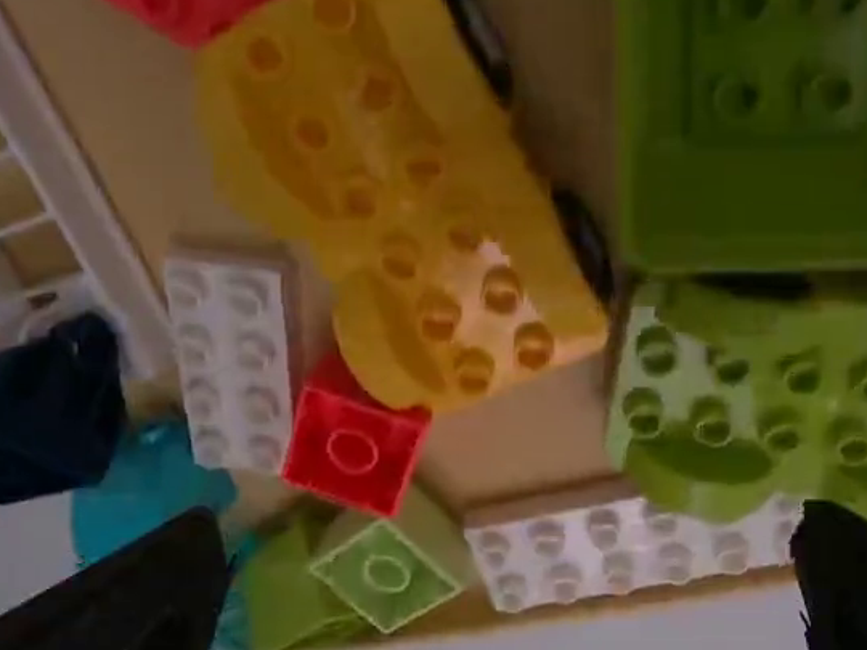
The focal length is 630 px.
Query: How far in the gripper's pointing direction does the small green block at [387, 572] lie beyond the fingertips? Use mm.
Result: 56 millimetres
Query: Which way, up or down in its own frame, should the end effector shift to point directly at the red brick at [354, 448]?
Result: Down
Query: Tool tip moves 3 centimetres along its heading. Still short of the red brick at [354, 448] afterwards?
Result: Yes
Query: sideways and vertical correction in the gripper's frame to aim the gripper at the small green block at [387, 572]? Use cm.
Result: Left by 3.5 centimetres, down by 7.1 centimetres
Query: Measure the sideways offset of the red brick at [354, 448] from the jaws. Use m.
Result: Left by 0.040 metres
